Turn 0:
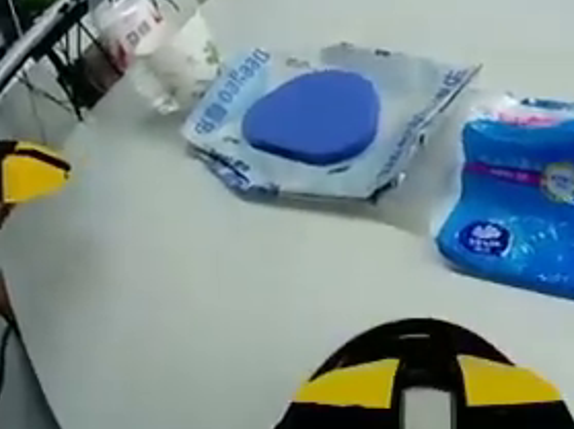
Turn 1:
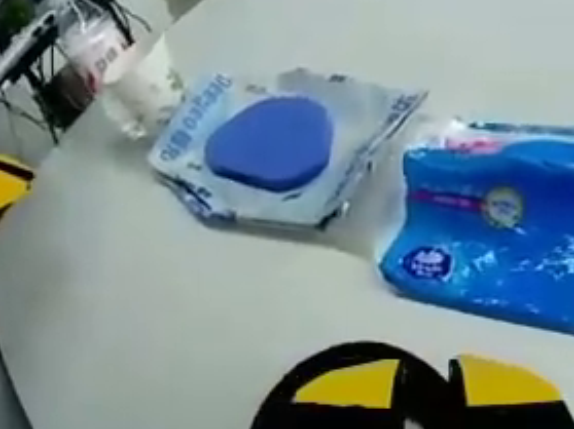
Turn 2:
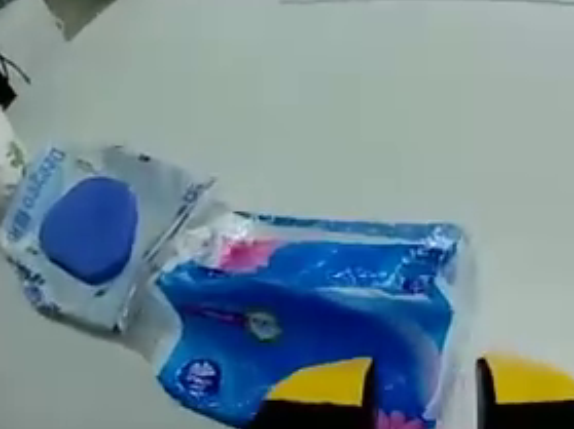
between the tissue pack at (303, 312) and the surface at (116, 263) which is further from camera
The surface at (116, 263).
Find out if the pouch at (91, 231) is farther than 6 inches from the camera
Yes.
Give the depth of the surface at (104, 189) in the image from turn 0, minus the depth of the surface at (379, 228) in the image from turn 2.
7.5 inches.
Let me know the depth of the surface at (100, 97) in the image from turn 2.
17.1 inches.
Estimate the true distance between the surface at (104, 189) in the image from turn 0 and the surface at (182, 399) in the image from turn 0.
9.8 inches.
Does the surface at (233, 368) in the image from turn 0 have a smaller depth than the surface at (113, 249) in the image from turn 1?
Yes.
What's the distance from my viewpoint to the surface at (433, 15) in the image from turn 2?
12.2 inches.
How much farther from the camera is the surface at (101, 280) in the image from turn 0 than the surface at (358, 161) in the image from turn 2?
2.7 inches.
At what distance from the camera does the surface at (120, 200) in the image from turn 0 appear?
14.4 inches.
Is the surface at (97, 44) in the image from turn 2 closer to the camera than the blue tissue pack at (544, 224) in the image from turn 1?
No.
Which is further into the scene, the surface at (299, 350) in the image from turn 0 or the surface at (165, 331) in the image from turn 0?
The surface at (165, 331) in the image from turn 0.
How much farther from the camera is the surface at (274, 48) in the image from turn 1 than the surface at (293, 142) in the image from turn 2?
5.5 inches.
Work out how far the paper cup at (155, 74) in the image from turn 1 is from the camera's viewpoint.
13.3 inches.
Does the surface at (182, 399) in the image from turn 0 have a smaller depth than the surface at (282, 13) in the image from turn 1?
Yes.
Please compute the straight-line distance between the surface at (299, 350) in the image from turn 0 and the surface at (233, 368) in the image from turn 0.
1.5 inches.
